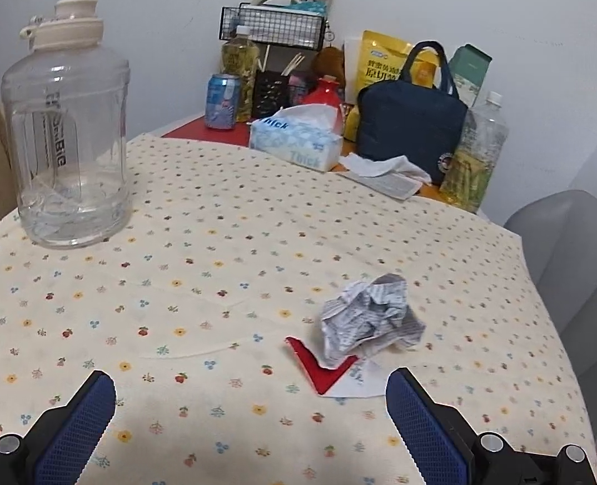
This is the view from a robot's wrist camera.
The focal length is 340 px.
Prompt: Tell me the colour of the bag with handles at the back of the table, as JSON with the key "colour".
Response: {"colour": "navy blue"}

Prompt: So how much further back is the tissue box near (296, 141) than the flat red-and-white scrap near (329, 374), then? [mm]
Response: 309 mm

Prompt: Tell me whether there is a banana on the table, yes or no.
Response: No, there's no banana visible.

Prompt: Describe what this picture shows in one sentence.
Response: A crumpled piece of printed paper lies between two gripper fingers on a table with a floral-patterned cloth, with a large clear jug to the left and a lunch-style bag, tissues, bottles and other items at the back.

